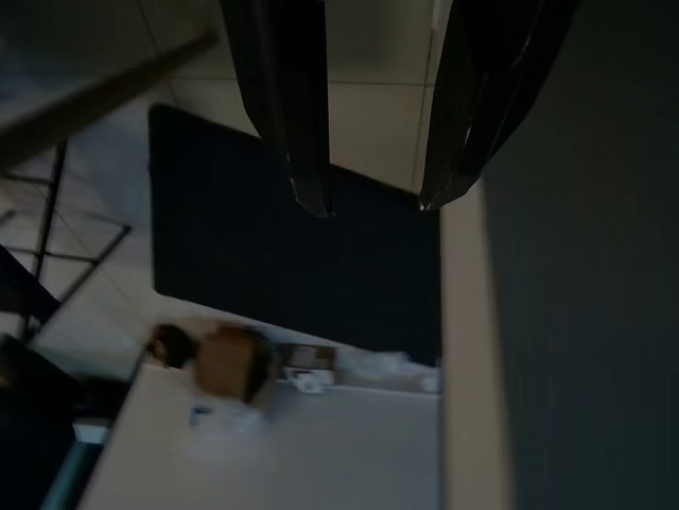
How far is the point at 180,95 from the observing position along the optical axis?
93.4cm

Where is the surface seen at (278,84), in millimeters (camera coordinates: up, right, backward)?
(27, -9, -65)

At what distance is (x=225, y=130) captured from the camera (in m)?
0.981

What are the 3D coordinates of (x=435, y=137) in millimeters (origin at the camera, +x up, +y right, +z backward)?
(27, 21, -93)

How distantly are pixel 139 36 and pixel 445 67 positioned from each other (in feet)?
3.250

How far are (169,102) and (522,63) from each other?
3.376ft

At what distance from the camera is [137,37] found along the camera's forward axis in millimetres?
871

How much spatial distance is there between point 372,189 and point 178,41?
1.722 ft

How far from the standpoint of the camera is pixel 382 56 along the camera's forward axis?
32.97 inches

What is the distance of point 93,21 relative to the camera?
860mm

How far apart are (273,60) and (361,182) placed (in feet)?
3.237

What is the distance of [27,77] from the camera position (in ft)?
3.163

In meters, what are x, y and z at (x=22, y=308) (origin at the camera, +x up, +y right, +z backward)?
(-0.113, -0.727, -0.975)

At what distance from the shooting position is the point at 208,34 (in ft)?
2.776

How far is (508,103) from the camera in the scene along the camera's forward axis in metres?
0.068

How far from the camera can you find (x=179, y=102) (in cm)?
94.7
